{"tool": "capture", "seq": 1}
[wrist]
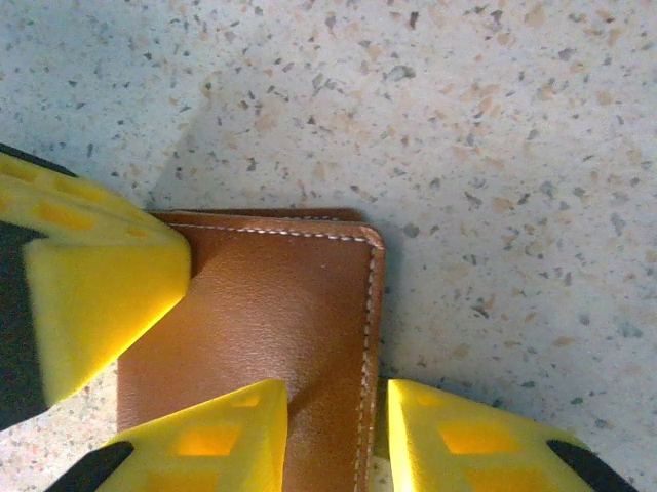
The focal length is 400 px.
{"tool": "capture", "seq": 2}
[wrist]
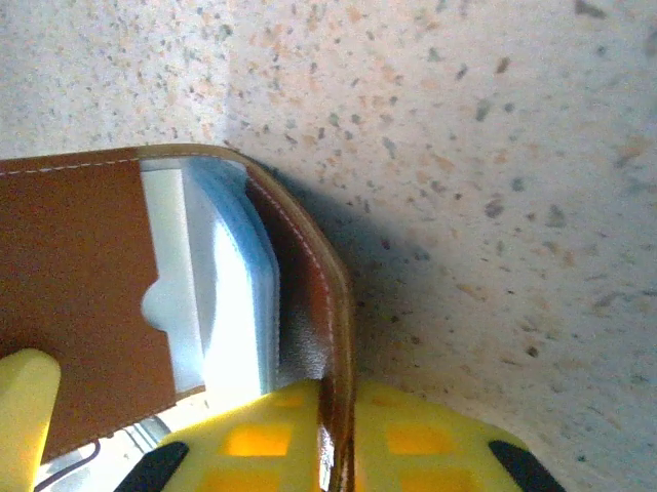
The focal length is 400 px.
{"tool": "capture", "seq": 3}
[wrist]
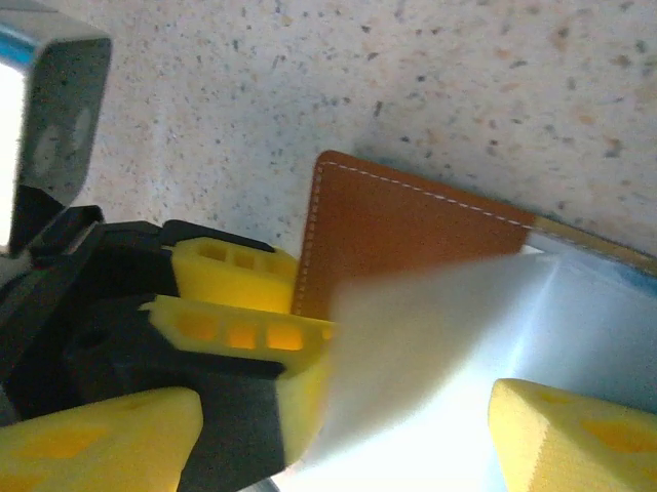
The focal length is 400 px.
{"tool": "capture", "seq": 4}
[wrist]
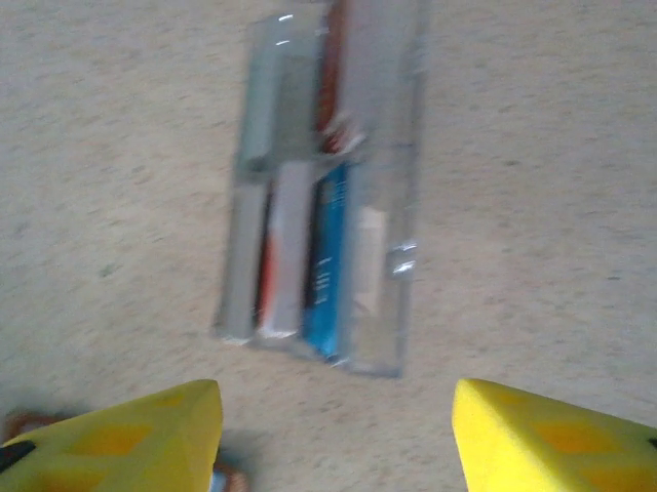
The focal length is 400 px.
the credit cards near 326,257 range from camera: 18.9 cm
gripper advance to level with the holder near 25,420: 10.9 cm
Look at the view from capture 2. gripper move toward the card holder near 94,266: left 7.0 cm; up 1.7 cm; forward 3.3 cm
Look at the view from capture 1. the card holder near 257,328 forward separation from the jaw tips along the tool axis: 1.3 cm
